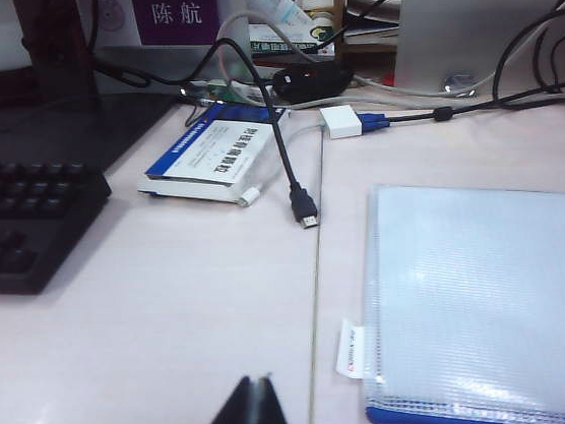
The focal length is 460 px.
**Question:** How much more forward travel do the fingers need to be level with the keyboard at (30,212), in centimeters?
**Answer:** Roughly 25.6 cm.

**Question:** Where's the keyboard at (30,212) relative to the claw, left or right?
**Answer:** Left.

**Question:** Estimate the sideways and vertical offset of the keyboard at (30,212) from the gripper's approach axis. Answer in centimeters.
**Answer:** 20.8 cm left / 10.2 cm down.

